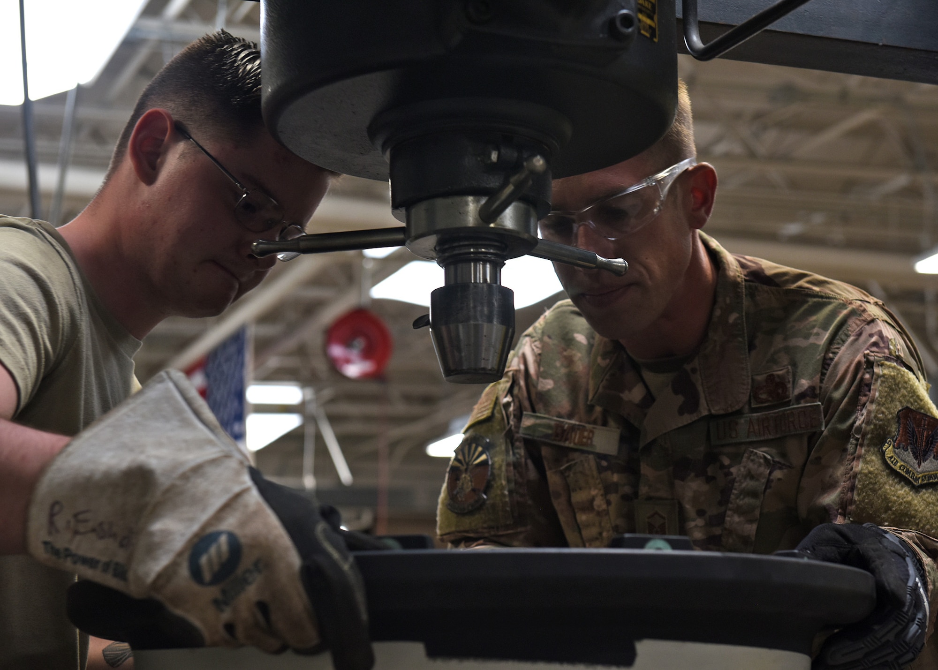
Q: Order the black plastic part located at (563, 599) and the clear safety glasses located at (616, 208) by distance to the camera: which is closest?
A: That's the black plastic part.
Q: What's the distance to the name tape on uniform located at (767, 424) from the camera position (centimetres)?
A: The camera is 151.1 centimetres from the name tape on uniform located at (767, 424).
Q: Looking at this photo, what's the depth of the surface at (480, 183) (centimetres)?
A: It's roughly 105.2 centimetres from the lens.
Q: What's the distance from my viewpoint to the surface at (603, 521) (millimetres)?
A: 1582 millimetres from the camera.
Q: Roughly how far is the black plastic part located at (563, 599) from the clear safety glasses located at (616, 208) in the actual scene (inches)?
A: Looks like 24.6 inches.
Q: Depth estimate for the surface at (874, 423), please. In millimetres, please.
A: Around 1381 millimetres.
